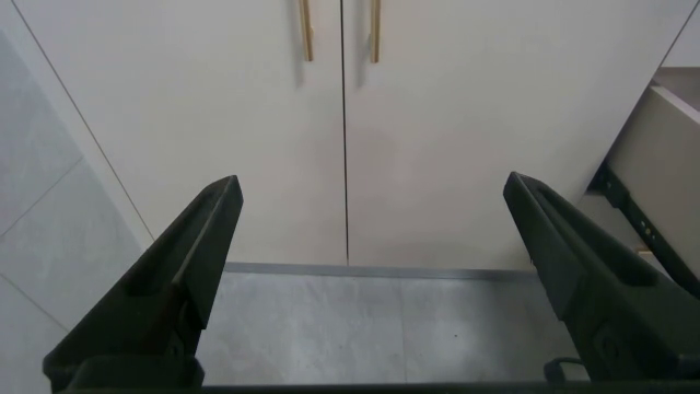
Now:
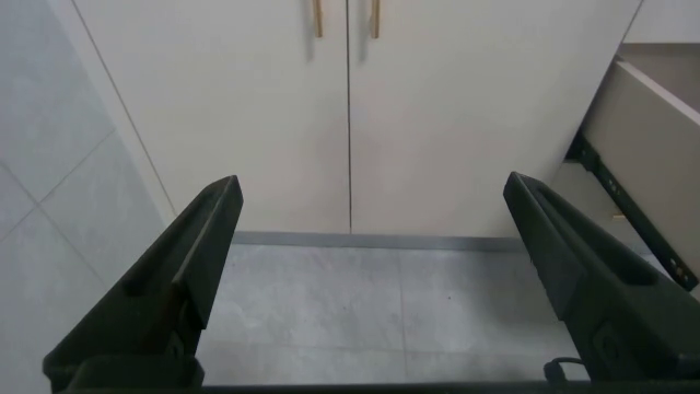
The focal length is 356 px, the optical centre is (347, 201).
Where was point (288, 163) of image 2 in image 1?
[277, 194]
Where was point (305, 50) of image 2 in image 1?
[294, 73]
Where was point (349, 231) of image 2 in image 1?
[346, 263]
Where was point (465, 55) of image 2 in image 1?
[478, 79]
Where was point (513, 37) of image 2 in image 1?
[534, 59]
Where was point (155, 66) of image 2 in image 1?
[124, 90]
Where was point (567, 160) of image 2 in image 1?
[590, 191]
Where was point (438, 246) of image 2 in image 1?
[442, 275]
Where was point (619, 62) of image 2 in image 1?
[654, 88]
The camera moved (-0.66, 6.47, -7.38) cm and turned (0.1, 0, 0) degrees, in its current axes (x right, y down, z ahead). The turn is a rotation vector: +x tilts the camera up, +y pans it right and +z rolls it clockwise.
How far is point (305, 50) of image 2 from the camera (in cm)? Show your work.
Match in image 1: (294, 73)
Lens distortion: small
Without the rotation = (294, 73) rotated by (-0.1, 0, 0) degrees = (294, 74)
Shift in y = 74 - 50 = 24 px
Pixels from centre = 74 - 201 = -127 px
Depth = (focal length · move down - pixels from centre · move ahead) / shift = (356 · 6.47 - (-127) · (-7.38)) / 24 = (2303.32 - 937.26) / 24 = 1366.06 / 24 = 56.9 cm
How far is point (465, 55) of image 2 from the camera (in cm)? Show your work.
Match in image 1: (478, 79)
Lens distortion: small
Without the rotation = (478, 79) rotated by (-0.1, 0, 0) degrees = (478, 80)
Shift in y = 80 - 55 = 25 px
Pixels from centre = 80 - 201 = -121 px
Depth = (focal length · move down - pixels from centre · move ahead) / shift = (356 · 6.47 - (-121) · (-7.38)) / 25 = (2303.32 - 892.98) / 25 = 1410.34 / 25 = 56.4 cm
